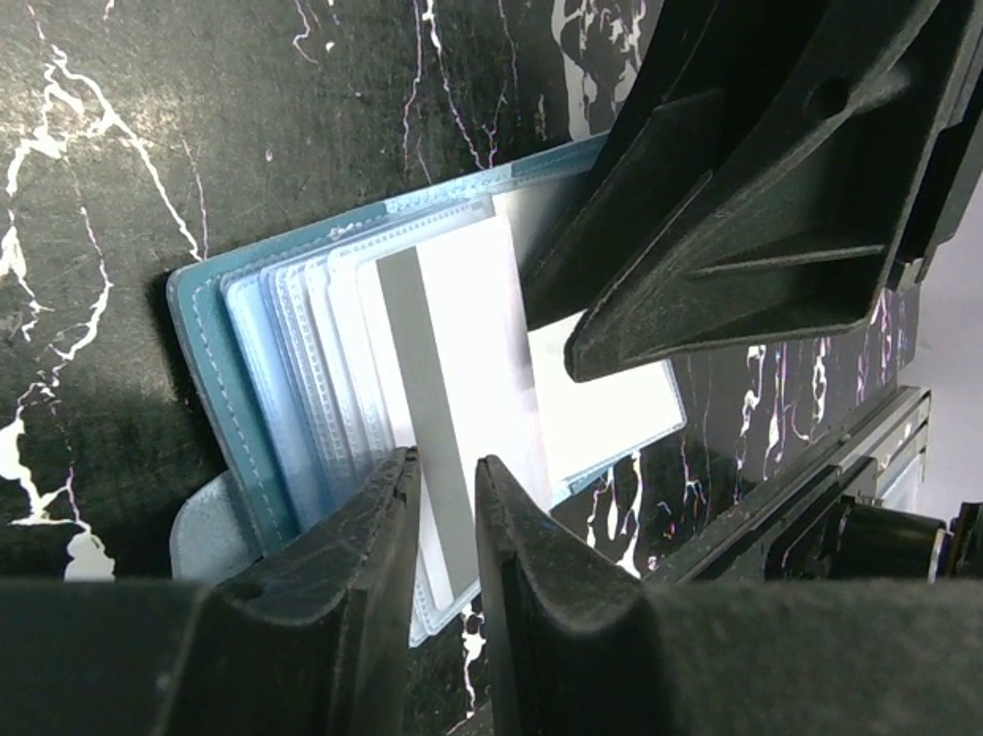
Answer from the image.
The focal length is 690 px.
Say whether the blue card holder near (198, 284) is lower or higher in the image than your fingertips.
higher
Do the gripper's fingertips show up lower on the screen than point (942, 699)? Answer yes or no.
no
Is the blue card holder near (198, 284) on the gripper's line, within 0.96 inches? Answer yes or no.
no
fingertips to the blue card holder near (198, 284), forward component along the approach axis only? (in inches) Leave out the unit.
0.5
